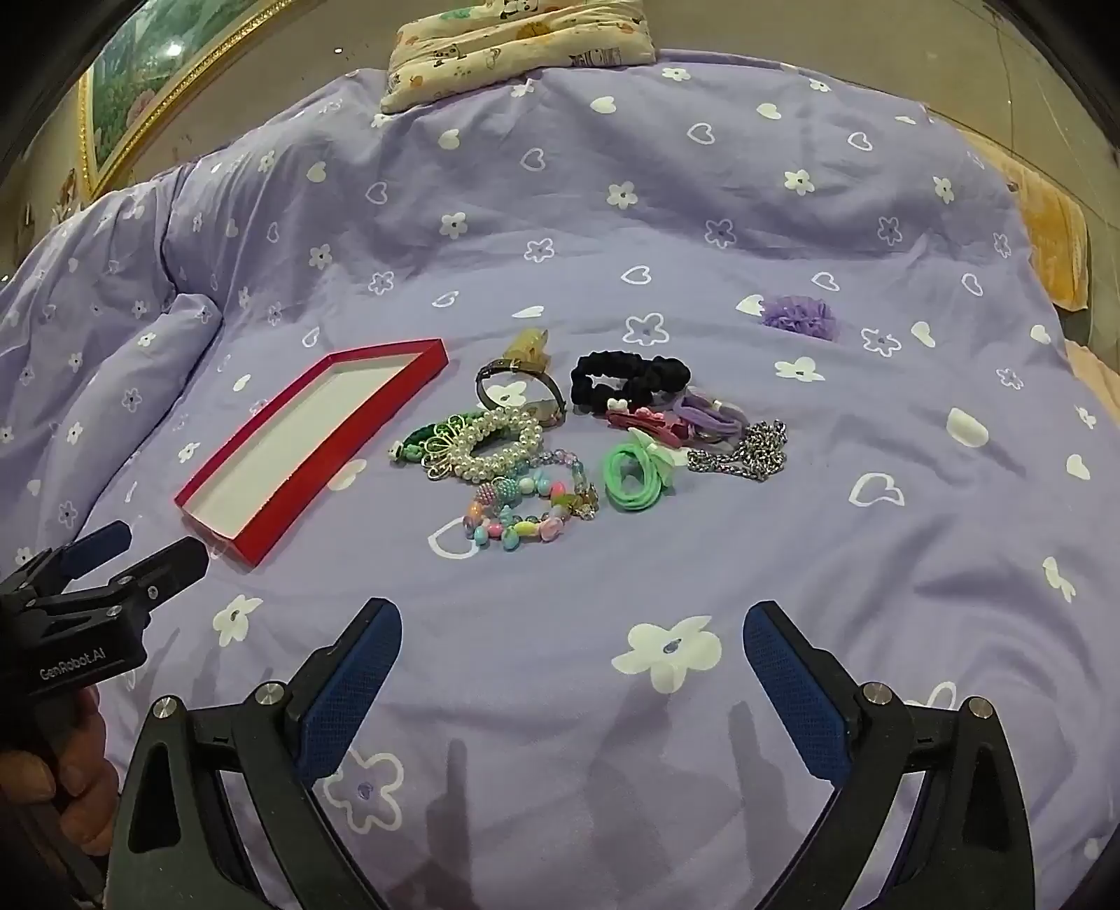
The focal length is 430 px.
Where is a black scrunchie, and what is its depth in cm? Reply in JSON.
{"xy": [630, 374], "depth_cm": 31.0}
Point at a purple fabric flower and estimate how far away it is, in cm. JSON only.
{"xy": [799, 315], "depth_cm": 32.7}
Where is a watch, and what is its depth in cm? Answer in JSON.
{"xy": [518, 389], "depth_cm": 35.2}
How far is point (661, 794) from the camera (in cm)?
11.6
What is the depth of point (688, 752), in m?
0.124
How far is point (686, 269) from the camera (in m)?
0.459
